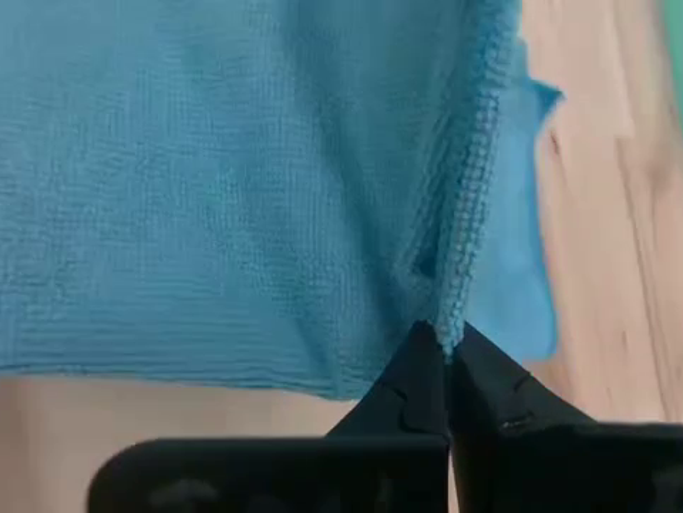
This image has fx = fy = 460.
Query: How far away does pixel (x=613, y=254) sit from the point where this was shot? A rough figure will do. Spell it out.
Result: twenty-four centimetres
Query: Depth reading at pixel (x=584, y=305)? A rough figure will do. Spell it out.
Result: twenty-three centimetres
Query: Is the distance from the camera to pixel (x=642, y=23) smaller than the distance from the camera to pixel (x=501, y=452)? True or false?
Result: false
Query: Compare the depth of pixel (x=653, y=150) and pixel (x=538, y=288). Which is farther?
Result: pixel (x=653, y=150)
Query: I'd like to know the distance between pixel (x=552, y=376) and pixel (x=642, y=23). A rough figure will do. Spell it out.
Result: twenty-two centimetres
